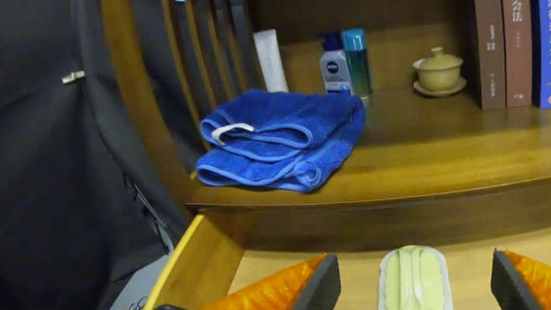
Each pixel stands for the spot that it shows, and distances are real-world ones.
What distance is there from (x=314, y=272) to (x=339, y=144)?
0.247 metres

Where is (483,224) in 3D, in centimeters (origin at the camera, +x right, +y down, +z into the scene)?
(24.0, 10.5, 31.5)

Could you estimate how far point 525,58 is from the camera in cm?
29.5

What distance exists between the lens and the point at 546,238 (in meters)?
0.252

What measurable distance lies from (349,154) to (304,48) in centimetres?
30.7

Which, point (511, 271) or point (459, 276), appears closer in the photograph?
point (511, 271)

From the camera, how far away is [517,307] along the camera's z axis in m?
0.079

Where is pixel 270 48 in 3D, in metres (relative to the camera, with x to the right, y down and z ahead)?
(-0.019, -0.200, 0.511)

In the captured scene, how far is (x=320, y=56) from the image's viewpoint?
0.567 m

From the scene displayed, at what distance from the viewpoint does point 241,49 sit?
0.523m

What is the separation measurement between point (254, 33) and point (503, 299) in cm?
61.5

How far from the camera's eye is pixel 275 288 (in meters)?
0.123

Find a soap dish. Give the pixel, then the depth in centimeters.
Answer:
(416,292), 25.4 centimeters

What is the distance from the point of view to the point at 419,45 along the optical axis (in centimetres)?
48.4

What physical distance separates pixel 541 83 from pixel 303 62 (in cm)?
42.1

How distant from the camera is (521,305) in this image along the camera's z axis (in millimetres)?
76

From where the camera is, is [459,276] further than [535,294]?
Yes

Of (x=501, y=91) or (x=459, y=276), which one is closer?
(x=459, y=276)
